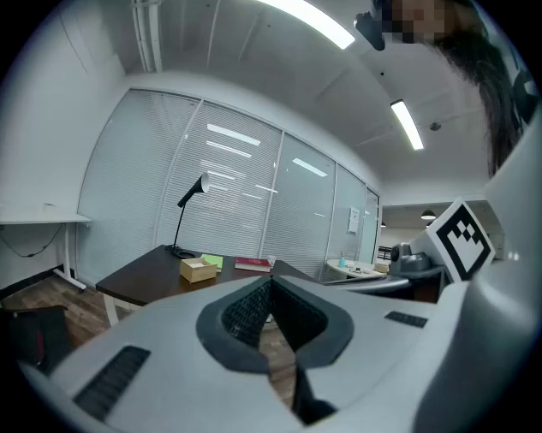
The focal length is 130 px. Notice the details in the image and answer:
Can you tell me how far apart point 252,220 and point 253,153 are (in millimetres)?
753

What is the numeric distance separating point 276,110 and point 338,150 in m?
1.300

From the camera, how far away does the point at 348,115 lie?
1.830m

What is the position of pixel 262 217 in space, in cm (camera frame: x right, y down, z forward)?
(-9.4, 1.4, 140.7)

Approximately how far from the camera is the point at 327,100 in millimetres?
1681

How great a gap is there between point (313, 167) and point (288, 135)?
573 mm

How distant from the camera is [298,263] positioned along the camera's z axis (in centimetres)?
162.1

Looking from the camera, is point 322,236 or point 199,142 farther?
point 322,236

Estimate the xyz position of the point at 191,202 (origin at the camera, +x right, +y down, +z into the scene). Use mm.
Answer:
(-751, -132, 1102)

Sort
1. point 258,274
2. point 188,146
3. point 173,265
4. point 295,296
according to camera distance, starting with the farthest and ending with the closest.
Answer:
point 188,146 → point 258,274 → point 173,265 → point 295,296

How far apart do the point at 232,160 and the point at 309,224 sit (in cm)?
123.7

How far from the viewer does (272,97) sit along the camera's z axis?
4.910ft

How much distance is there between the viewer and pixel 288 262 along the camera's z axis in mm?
1559

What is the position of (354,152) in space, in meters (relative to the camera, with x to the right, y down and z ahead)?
(1.792, -1.359, 2.309)

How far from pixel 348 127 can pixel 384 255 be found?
11.965ft

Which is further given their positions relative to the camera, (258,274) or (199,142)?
(199,142)

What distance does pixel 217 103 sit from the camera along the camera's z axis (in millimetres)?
1145

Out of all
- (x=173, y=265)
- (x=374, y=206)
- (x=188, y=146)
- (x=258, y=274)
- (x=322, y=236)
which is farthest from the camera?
(x=374, y=206)

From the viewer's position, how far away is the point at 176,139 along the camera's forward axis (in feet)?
3.334

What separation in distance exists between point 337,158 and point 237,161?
1.759 meters

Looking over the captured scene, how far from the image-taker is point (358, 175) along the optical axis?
225.1 centimetres

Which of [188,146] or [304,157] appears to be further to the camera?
[304,157]

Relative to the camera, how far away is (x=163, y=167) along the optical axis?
3.216ft
